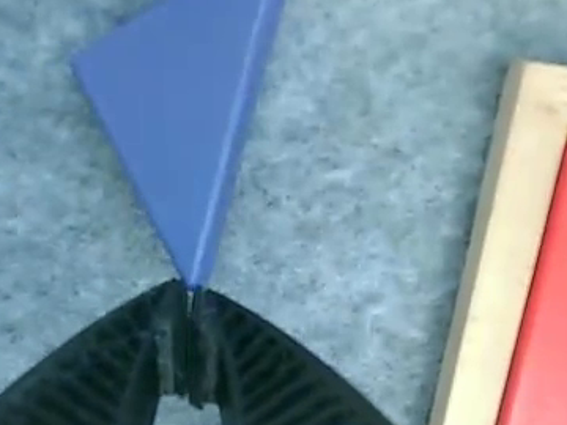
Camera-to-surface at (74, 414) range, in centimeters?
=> ~9.2 cm
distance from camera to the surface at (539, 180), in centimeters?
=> ~13.0 cm
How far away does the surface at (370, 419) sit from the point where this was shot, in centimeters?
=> ~9.7 cm
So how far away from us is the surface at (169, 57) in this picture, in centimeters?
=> ~11.8 cm
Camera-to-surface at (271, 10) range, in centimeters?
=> ~11.9 cm
